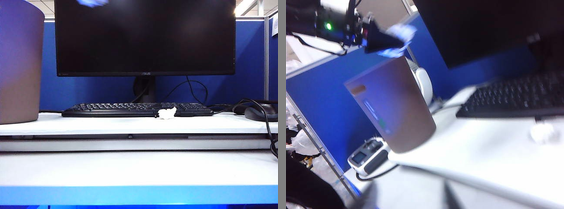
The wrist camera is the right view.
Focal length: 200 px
claw tip to the paper ball located at (542, 132) distance - 33.2 cm
